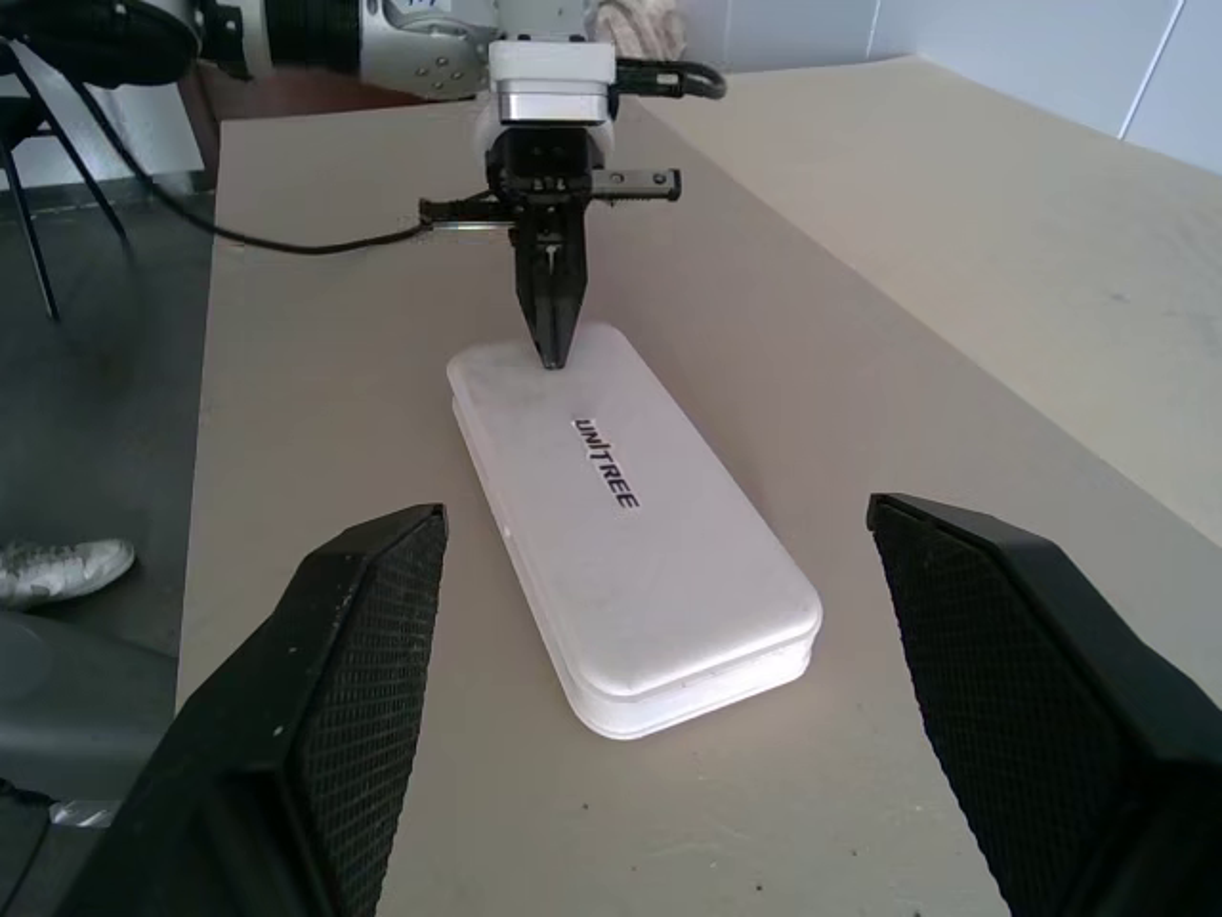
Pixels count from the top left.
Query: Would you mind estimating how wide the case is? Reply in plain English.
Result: Looks like 9.0 centimeters.
